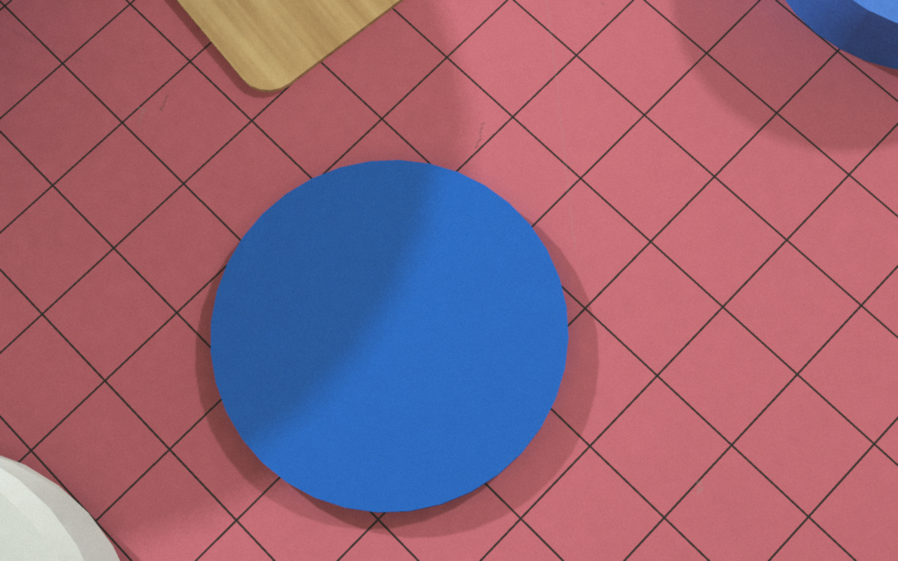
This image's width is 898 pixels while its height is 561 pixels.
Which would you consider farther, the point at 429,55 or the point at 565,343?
the point at 429,55

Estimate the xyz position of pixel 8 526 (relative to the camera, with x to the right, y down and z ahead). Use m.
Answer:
(-0.103, 0.057, 0.264)

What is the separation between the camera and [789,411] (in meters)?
0.300

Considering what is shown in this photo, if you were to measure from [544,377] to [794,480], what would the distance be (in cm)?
7.1

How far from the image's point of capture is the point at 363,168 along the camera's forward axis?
0.315 meters

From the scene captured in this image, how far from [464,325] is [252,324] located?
0.057 metres

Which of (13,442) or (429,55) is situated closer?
(13,442)

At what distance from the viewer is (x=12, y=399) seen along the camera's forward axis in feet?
1.005

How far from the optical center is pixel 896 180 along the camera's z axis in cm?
31.5

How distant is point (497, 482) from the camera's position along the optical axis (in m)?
0.298

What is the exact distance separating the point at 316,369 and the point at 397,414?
25 millimetres

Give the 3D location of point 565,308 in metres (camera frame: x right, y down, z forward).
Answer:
(0.031, 0.008, 0.304)

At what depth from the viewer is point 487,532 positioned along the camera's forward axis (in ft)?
0.967

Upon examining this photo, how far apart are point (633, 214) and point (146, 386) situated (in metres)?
0.142

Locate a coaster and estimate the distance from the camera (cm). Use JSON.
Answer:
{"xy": [389, 336], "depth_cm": 30.4}

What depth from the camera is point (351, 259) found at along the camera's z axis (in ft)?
1.014

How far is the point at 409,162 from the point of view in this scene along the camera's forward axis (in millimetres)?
315
